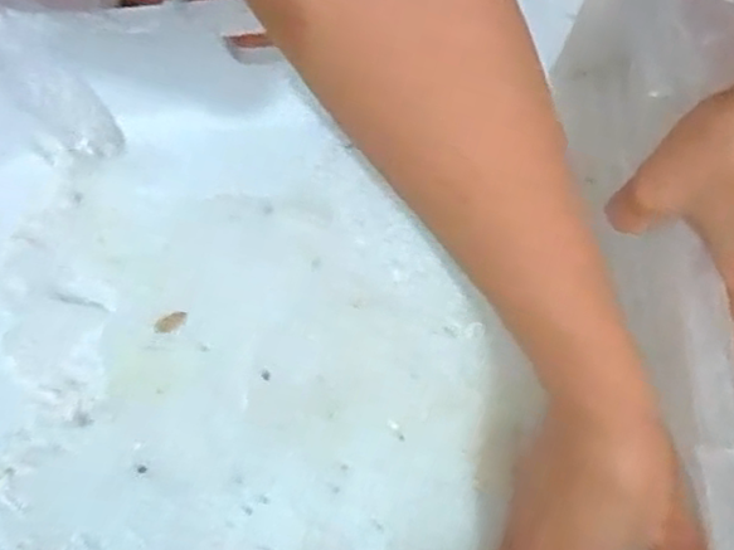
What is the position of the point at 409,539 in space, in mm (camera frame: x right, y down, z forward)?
(26, 140, 452)

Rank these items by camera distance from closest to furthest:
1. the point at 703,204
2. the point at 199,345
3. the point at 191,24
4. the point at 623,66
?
the point at 703,204
the point at 623,66
the point at 191,24
the point at 199,345

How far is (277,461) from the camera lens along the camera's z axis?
48.1 cm

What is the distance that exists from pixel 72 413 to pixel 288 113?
0.707 ft

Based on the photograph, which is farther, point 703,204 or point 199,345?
point 199,345

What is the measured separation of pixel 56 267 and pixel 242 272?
0.108 meters

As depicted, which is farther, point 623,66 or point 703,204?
point 623,66

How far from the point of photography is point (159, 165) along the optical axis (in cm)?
54.6

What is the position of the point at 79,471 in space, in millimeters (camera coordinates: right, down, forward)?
(-150, 105, 494)

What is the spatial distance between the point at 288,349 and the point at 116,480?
0.113m

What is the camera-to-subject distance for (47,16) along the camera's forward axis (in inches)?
18.24

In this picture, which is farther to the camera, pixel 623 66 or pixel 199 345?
pixel 199 345

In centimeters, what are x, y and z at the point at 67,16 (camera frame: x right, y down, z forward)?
(-15.4, -13.9, 46.4)

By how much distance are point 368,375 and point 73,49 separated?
239 mm

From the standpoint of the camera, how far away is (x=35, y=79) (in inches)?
18.25

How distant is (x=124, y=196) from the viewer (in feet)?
1.781

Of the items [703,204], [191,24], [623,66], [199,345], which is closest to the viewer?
[703,204]

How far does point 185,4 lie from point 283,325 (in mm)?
188

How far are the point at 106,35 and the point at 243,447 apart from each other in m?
0.237

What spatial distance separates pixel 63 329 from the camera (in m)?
0.519

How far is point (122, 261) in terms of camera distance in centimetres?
53.3

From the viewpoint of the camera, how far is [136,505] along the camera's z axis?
0.486 m

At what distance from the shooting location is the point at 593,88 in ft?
1.341
